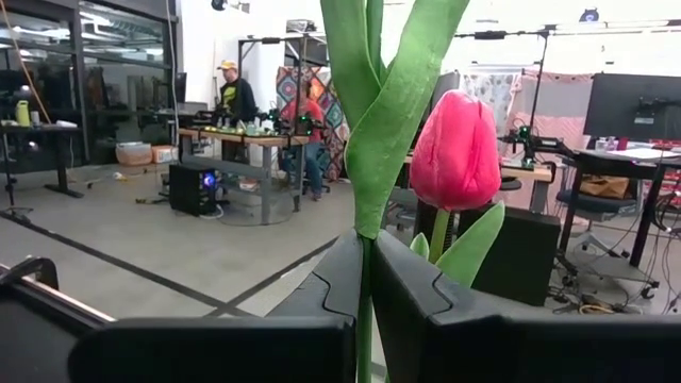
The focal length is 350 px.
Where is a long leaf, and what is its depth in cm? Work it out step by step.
Position in the image: (384, 132)
Edges: (374, 102), (419, 119)
Span in pixels = √((419 - 374)² + (119 - 102)²) = 48 px
Actual span ≈ 1.4 cm
Depth = focal length · actual span / span in pixels = 350 · 1.4 / 48 = 10.2 cm
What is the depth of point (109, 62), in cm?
463.5
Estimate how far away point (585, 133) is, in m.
2.405
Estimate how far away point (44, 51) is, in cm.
406.5
